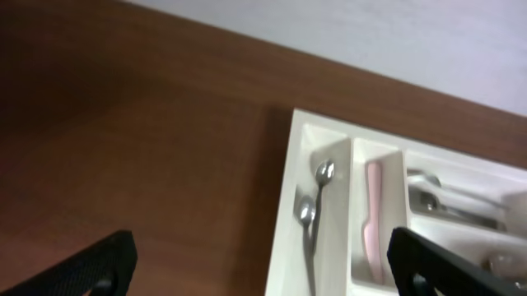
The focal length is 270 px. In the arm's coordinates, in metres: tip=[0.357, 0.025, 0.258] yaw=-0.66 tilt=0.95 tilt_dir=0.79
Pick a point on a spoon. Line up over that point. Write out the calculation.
Spoon: at (324, 173)
Going straight down, the gripper lands at: (224, 274)
Offset right in the picture: about 0.135 m
Offset up in the picture: about 0.139 m
Picture right, in the arm's axes = (cos(yaw), sin(yaw)) = (cos(-0.66), sin(-0.66)) = (0.790, -0.613)
Picture up, in the arm's axes = (-sin(yaw), cos(yaw)) = (0.613, 0.790)
Move = offset right * picture right + offset up * picture up = 0.135 * (0.790, -0.613) + 0.139 * (0.613, 0.790) = (0.192, 0.027) m
New position = tip + move = (0.357, 0.025) + (0.192, 0.027) = (0.549, 0.052) m
Length of the move = sqrt(0.192^2 + 0.027^2) = 0.194 m
Lined up before moving (within 0.02 m)? 0.194 >= 0.02, so no
